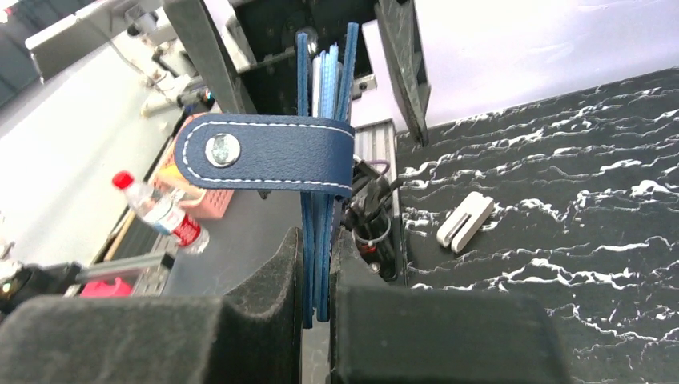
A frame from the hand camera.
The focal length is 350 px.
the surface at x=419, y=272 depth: 20.9 inches
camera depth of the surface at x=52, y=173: 76.6 inches
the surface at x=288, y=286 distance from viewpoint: 3.3 inches
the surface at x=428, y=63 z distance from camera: 27.3 inches
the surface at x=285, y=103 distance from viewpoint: 9.1 inches
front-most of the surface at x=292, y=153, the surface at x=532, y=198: the surface at x=292, y=153
